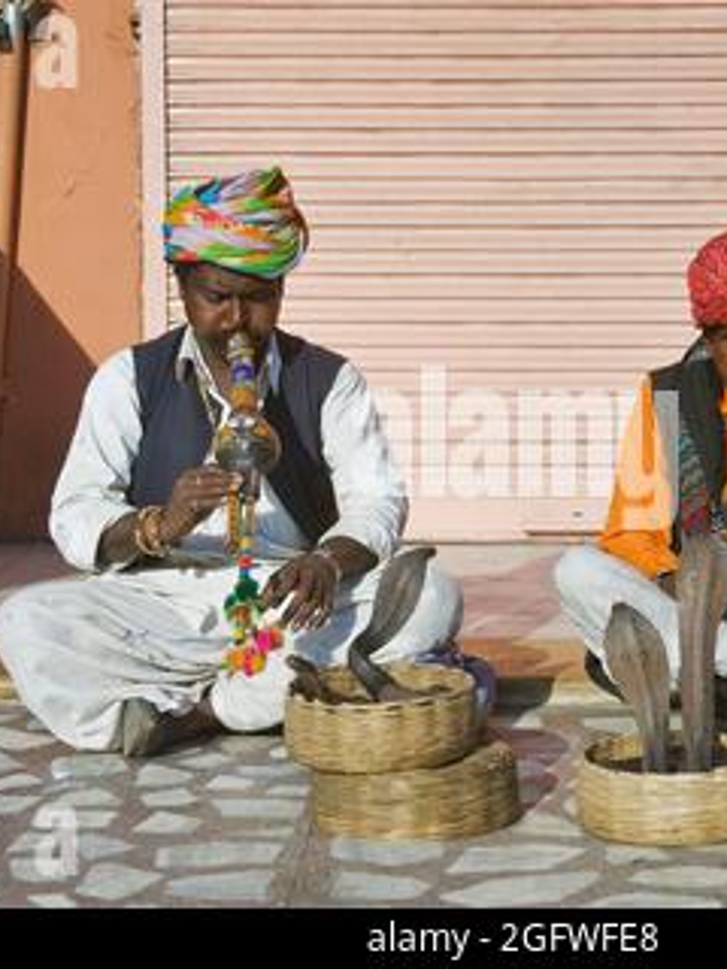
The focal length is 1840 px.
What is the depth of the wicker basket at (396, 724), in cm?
349.4
